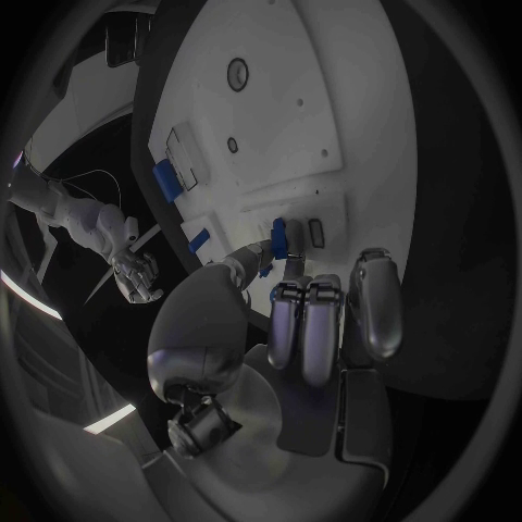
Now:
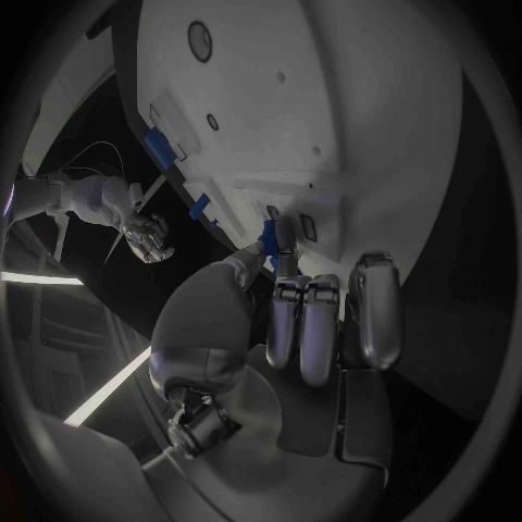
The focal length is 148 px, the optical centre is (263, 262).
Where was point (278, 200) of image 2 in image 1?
[288, 211]
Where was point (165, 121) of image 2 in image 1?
[183, 146]
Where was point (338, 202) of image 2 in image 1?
[342, 197]
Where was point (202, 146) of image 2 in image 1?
[212, 176]
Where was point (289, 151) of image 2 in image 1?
[302, 159]
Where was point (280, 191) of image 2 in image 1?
[289, 203]
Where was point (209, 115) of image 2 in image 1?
[230, 139]
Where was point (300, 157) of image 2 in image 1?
[311, 161]
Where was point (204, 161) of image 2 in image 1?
[211, 193]
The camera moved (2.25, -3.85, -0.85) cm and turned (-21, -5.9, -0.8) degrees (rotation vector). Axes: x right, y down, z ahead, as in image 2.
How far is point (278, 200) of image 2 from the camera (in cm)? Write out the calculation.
Same point in image 1: (288, 211)
Lens distortion: too large to triangulate
Estimated depth ≈ 11.1 cm
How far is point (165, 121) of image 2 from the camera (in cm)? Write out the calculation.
Same point in image 1: (183, 146)
Lens distortion: too large to triangulate
Estimated depth ≈ 11.0 cm
